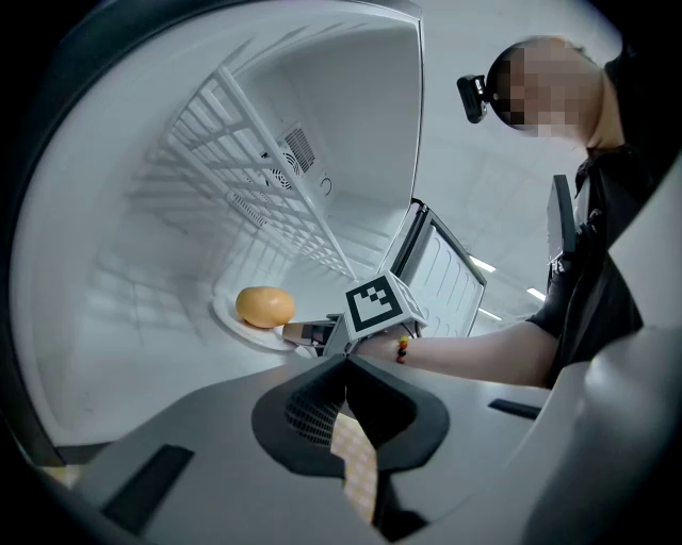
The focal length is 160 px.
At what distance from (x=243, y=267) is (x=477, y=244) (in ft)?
14.478

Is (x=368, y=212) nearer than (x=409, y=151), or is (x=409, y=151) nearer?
(x=409, y=151)

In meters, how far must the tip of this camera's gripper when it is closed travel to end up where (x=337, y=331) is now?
0.064

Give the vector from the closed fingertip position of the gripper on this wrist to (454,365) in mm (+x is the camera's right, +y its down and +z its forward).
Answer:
(106, 41, 22)

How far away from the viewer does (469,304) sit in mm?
465

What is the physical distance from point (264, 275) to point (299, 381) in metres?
0.321

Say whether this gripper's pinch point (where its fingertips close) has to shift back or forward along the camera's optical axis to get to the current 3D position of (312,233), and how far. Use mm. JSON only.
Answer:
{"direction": "forward", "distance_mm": 96}

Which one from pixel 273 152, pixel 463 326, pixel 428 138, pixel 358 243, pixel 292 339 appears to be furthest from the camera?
pixel 428 138

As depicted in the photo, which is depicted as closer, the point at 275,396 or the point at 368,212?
the point at 275,396

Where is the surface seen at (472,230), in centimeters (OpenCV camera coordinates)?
(282.7, -95.3, 289.4)

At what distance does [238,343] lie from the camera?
0.168 m

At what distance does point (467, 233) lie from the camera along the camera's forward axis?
3.054 meters

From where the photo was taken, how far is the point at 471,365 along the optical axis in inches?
4.94

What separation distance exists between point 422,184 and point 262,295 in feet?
11.359

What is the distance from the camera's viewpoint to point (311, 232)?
204mm

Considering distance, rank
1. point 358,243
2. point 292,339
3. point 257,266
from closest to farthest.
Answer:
point 292,339
point 257,266
point 358,243

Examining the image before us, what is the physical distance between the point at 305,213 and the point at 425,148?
3.080 meters

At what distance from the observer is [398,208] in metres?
0.383

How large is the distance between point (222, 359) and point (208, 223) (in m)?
0.197

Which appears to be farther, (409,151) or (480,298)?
(480,298)

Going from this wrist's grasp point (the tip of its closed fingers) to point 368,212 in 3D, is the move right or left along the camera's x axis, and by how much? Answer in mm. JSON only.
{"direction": "right", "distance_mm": 57}

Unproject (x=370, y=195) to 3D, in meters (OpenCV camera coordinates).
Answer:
(0.072, -0.208, 0.397)

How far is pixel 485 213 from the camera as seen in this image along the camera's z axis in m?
2.386

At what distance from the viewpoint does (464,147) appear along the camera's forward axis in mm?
1698

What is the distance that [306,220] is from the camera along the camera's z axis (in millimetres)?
171

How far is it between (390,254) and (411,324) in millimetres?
233

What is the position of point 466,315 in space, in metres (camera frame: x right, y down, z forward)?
(0.419, 0.142, 0.460)
